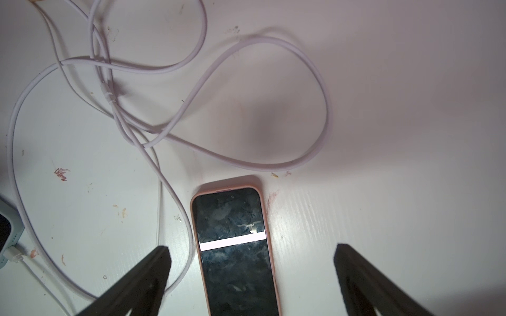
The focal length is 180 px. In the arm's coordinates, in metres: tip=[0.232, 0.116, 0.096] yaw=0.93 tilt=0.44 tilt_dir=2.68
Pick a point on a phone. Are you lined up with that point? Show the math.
Phone: pixel (229, 217)
Going straight down, the gripper lands at: (258, 207)
Gap right in the picture ~ -0.029 m
Gap up in the picture ~ -0.010 m
Picture right, in the arm's axes = (cos(yaw), sin(yaw)) = (cos(0.93), sin(0.93)) = (0.598, 0.802)
Picture up, in the arm's axes = (-sin(yaw), cos(yaw)) = (-0.802, 0.598)
Move = gap right * picture right + gap up * picture up = -0.029 * (0.598, 0.802) + (-0.010) * (-0.802, 0.598) = (-0.009, -0.029) m
New position = tip + move = (0.232, 0.116) + (-0.009, -0.029) = (0.223, 0.087) m
Distance to move = sqrt((-0.009)**2 + (-0.029)**2) = 0.030 m
Lined up (within 0.02 m)? 0.030 >= 0.02, so no
